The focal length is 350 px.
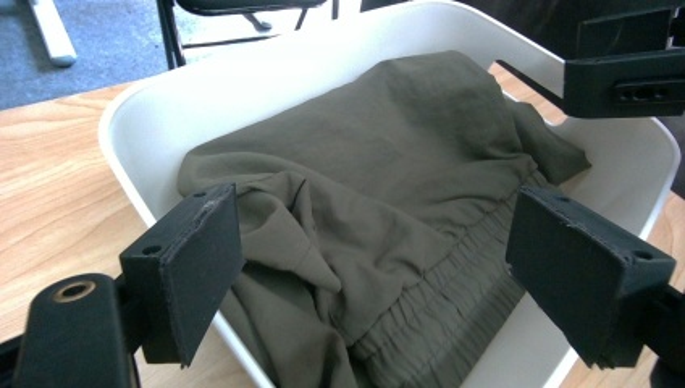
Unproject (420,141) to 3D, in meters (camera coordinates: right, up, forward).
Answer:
(0.060, 0.041, 0.270)

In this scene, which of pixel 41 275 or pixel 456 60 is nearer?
pixel 41 275

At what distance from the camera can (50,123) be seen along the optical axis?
257 mm

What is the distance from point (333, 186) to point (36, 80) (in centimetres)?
137.0

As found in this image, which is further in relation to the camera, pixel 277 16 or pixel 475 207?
pixel 277 16

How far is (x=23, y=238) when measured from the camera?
0.669 feet

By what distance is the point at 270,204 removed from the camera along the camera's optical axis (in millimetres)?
162

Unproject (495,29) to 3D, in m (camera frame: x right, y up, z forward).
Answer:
(0.118, 0.127, 0.269)

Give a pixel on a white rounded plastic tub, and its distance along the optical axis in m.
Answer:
(146,104), 0.170 m

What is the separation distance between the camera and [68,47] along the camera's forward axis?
3.817ft

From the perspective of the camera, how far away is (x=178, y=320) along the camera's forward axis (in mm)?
68

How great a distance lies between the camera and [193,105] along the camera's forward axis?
0.190m

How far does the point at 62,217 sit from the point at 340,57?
0.680 ft

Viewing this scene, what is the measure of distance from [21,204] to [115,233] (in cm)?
6.2

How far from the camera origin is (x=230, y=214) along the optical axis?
92 mm

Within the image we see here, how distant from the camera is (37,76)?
1116 mm

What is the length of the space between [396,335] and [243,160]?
120 mm

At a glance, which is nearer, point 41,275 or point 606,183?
point 41,275
